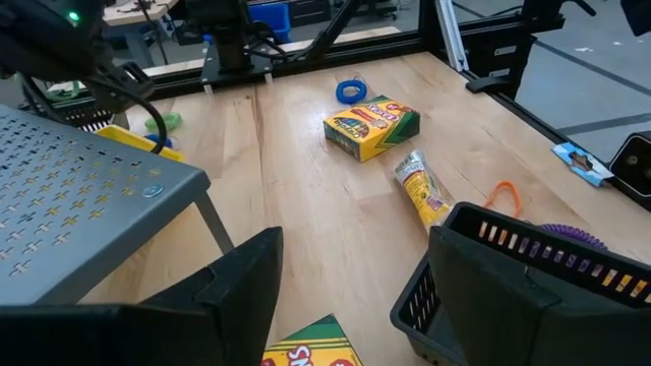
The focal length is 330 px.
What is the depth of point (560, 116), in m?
1.883
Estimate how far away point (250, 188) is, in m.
0.367
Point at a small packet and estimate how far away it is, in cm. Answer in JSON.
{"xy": [412, 173], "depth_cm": 31.4}
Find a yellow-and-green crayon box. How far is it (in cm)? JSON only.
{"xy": [369, 127], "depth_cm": 38.7}
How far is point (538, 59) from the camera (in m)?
2.495
